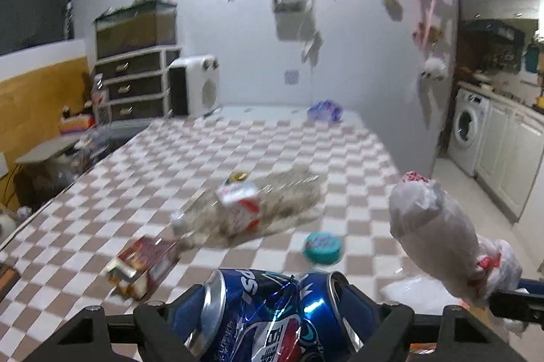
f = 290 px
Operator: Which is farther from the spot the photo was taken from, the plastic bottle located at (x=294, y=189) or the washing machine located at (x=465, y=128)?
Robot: washing machine
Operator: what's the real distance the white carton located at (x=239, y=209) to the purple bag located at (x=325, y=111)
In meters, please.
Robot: 0.642
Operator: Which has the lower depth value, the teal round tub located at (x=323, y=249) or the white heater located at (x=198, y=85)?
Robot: teal round tub
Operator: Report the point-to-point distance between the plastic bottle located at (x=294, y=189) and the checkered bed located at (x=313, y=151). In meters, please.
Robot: 0.297
